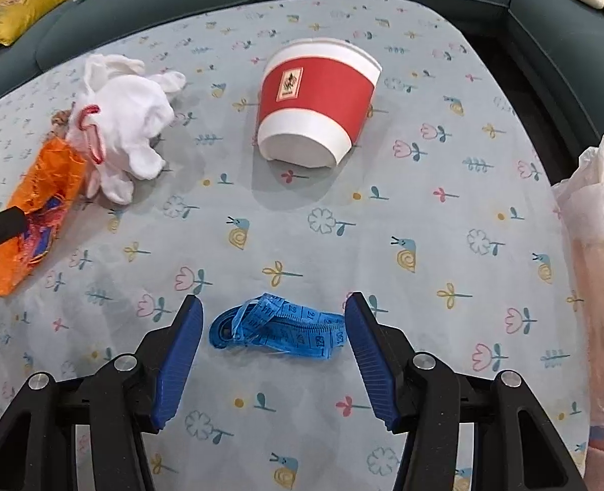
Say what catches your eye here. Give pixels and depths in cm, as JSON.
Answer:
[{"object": "red-and-white paper cup", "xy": [317, 103], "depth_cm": 17.0}, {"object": "blue tape measure", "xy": [277, 329], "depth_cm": 15.1}, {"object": "orange bag", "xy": [40, 208], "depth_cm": 19.2}]

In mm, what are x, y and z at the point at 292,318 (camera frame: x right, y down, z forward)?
(-4, 35, 148)

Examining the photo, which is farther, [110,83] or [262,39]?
[262,39]

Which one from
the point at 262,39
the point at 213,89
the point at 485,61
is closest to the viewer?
the point at 213,89

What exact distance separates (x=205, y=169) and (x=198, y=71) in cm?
12.4

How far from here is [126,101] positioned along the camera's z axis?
188 millimetres

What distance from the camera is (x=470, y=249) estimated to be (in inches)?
6.56

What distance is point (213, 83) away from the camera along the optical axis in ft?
0.790

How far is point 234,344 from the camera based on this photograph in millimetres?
148

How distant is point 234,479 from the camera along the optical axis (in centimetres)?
13.0

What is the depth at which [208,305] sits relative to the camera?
168 millimetres

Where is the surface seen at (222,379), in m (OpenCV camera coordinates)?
(-0.041, 0.072, 0.152)

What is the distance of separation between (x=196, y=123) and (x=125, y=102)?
6.0cm

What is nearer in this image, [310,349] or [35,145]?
[310,349]

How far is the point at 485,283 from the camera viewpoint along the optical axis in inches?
6.23

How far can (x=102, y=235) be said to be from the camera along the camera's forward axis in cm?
19.2

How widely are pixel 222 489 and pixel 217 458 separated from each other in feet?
0.065

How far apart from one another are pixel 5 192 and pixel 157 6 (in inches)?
24.19
